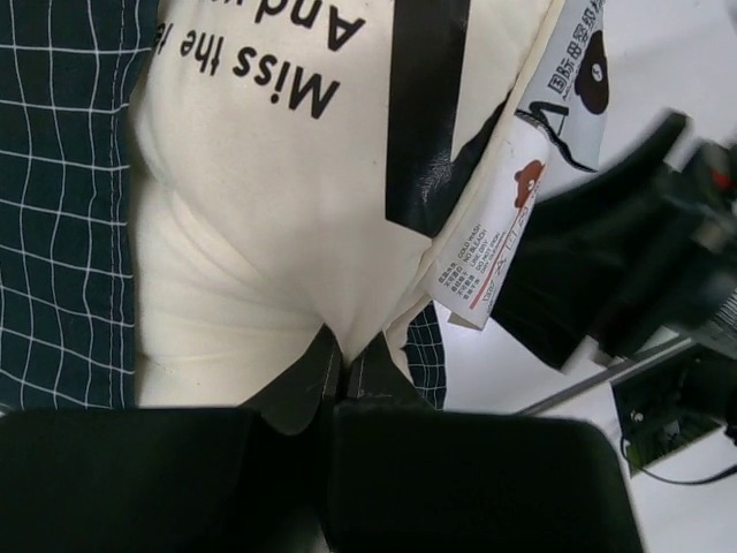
the point at <428, 31> vs the point at <196, 369> nearer: the point at <428, 31>
proximity winner the point at <440, 101> vs the point at <707, 286>: the point at <440, 101>
the point at <394, 152> range from camera: 12.0 cm
the point at <509, 320>-the point at <312, 286> closer to camera: the point at <312, 286>
the point at <312, 286> distance from the point at <428, 31>: 7.4 cm
